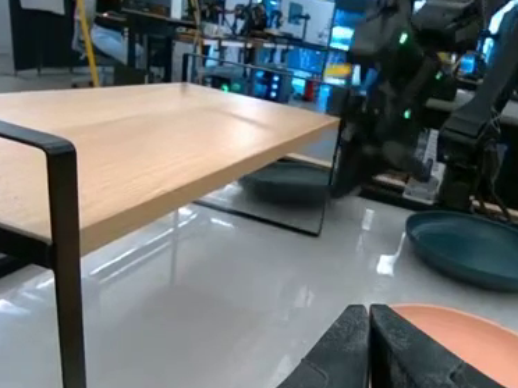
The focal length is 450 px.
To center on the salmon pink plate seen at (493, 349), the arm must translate right.
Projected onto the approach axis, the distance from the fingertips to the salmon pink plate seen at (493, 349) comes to 9.5 inches.
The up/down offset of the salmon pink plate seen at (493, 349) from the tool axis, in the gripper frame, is 6.3 inches down.
